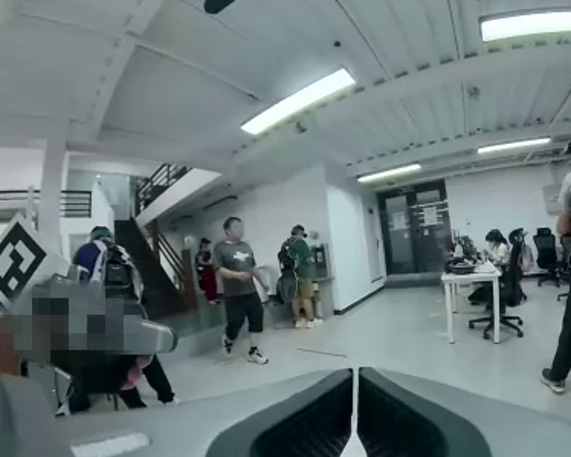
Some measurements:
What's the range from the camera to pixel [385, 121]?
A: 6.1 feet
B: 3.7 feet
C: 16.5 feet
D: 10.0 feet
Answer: D: 10.0 feet
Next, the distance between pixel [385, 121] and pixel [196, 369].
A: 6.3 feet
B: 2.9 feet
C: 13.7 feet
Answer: C: 13.7 feet
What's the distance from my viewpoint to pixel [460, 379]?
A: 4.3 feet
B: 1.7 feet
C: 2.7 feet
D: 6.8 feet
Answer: A: 4.3 feet
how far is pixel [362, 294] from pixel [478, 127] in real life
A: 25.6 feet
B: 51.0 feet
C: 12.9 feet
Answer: C: 12.9 feet
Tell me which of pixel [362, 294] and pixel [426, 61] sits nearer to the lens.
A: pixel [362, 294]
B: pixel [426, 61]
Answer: B: pixel [426, 61]
